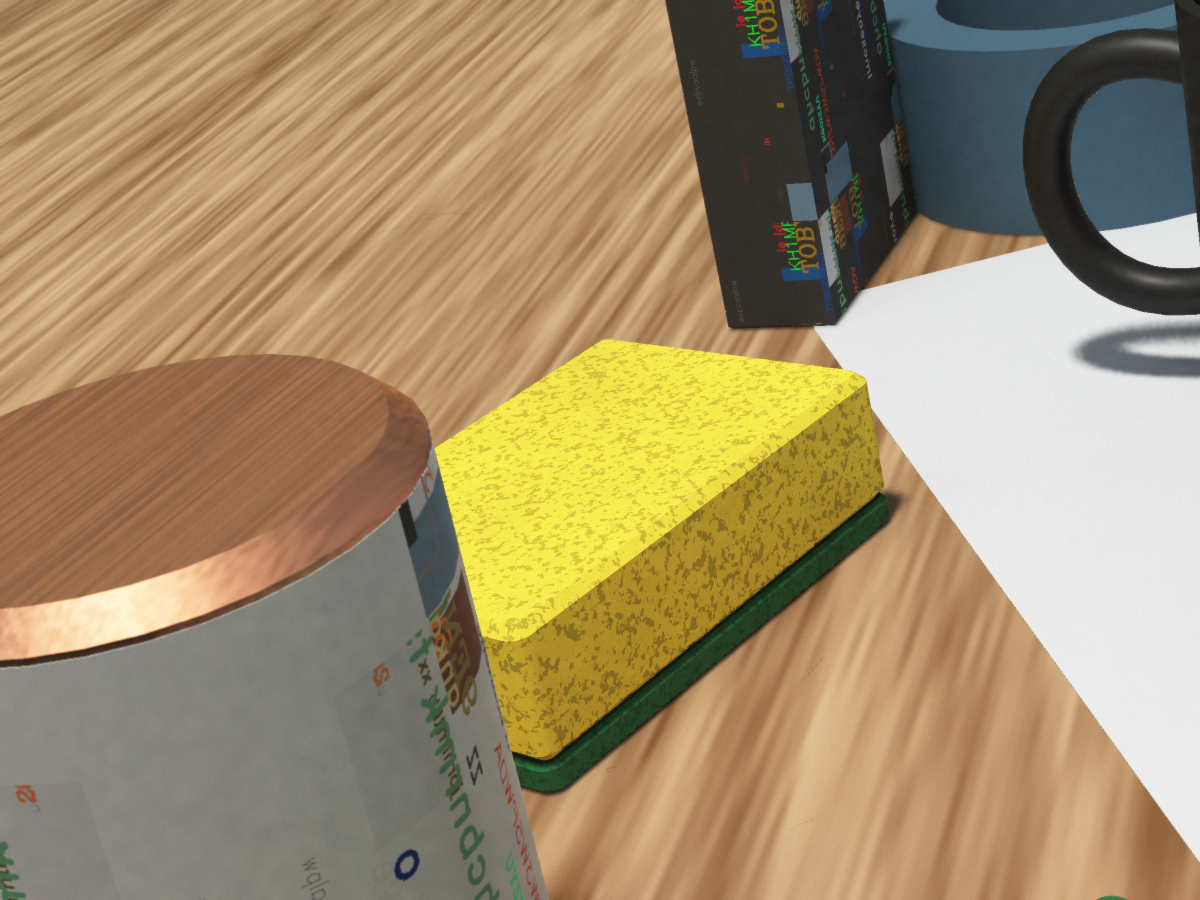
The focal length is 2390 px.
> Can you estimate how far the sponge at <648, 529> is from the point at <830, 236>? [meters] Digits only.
0.167
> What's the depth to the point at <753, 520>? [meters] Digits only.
0.438
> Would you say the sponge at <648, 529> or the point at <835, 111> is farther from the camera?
point at <835, 111>
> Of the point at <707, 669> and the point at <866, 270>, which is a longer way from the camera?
point at <866, 270>
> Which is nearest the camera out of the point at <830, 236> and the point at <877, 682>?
point at <877, 682>
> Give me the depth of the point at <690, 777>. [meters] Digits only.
0.404
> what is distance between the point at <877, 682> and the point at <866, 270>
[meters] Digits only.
0.190
